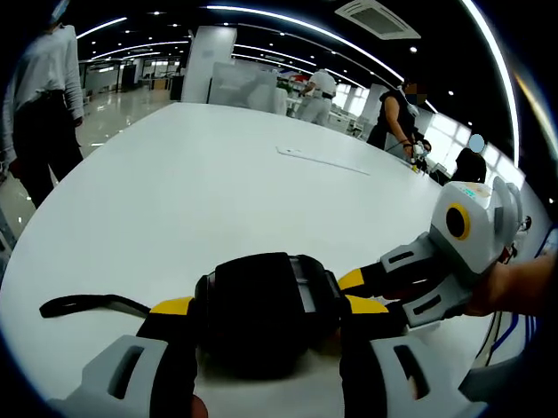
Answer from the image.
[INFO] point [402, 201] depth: 0.45 meters
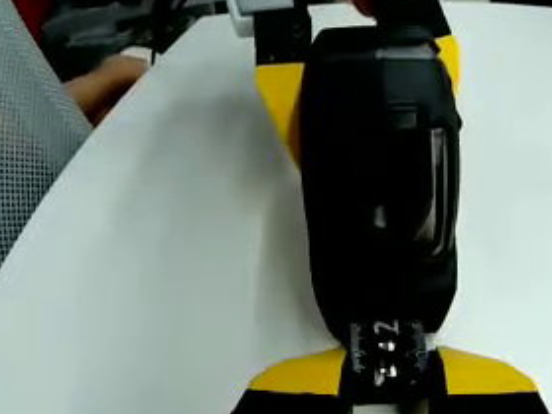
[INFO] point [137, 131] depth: 0.31 meters
